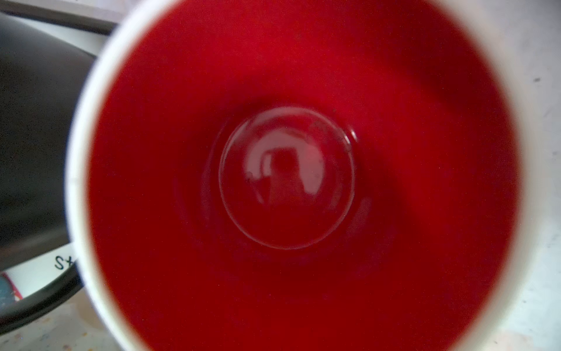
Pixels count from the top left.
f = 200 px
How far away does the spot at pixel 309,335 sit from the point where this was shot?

approximately 6 centimetres

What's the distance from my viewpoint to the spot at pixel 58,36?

approximately 12 centimetres

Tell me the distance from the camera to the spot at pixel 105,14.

approximately 12 centimetres

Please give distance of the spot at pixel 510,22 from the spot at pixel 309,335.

approximately 16 centimetres

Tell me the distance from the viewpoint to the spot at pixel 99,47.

approximately 12 centimetres

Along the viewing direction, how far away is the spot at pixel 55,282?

approximately 11 centimetres

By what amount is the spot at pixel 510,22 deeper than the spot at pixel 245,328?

approximately 3 centimetres

